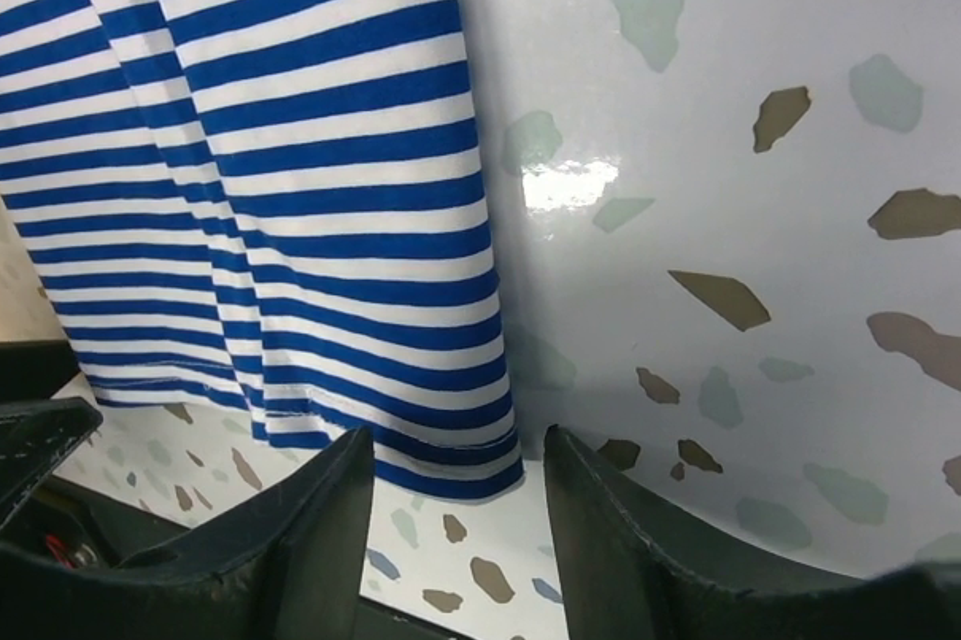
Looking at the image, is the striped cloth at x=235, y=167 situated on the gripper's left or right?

left

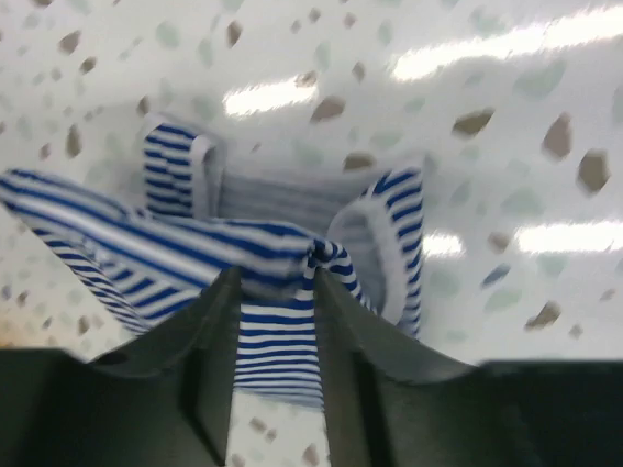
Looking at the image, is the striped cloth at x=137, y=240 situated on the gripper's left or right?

left

